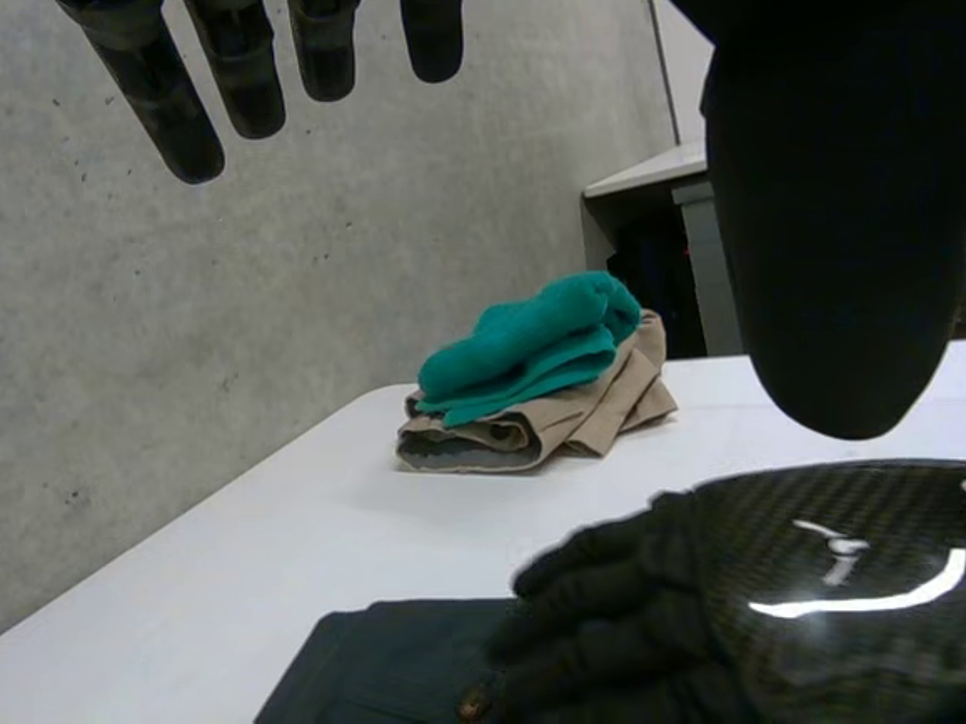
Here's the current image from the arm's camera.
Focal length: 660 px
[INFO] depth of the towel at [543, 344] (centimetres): 58.4
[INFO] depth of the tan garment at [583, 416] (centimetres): 57.9
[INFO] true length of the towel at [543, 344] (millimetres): 225
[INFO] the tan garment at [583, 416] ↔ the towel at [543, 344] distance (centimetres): 7.2
